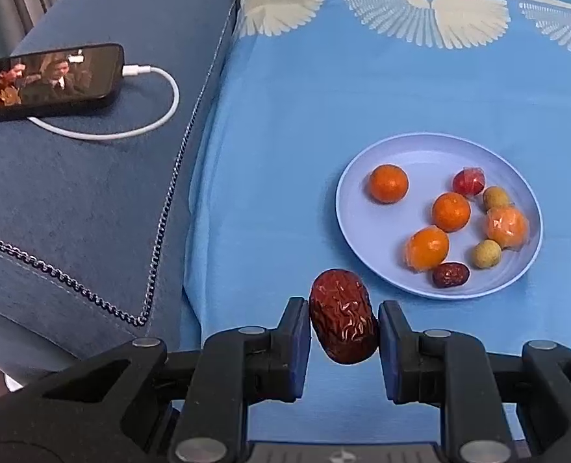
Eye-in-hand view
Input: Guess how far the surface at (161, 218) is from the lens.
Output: 41.0 centimeters
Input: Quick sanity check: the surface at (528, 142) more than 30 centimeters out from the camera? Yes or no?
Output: Yes
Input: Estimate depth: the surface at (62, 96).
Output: 33.1 centimeters
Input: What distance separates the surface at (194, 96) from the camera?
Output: 51.1 centimeters
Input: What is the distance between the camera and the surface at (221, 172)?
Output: 49.2 centimeters
